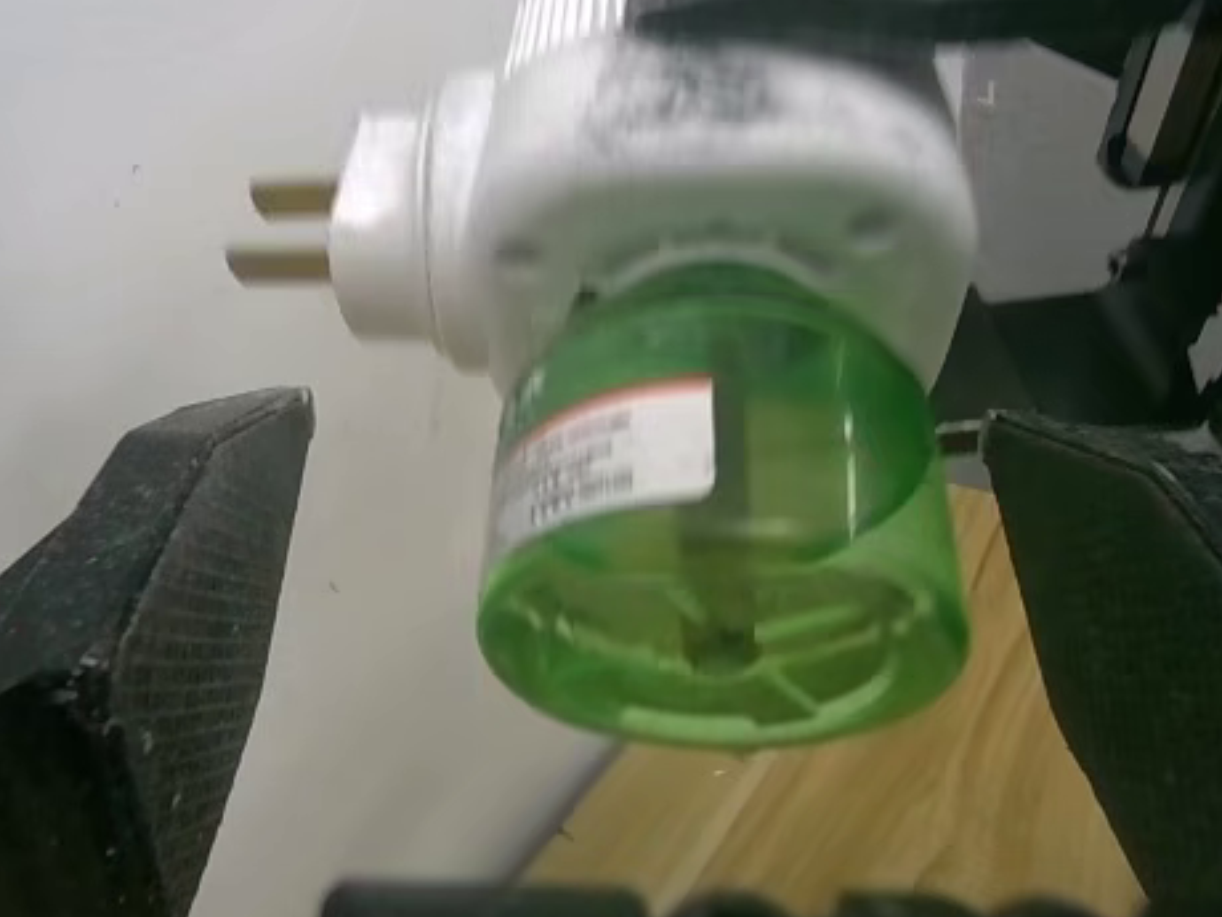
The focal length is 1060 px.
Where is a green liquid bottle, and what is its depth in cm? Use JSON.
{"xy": [824, 623], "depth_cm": 8.5}
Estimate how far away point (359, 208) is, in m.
0.10
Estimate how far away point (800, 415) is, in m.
0.08
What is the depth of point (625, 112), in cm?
8.8
